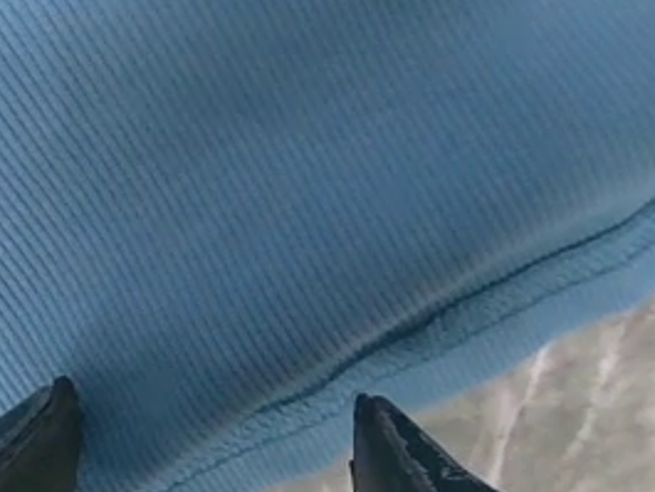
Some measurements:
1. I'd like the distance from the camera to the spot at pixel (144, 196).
Maybe 0.148 metres.
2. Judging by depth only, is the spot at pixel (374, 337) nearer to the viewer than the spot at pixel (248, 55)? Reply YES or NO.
NO.
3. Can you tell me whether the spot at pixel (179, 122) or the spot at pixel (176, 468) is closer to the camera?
The closer one is the spot at pixel (179, 122).
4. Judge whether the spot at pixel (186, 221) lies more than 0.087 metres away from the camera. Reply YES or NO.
YES.
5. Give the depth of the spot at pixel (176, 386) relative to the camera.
0.161 metres, roughly.
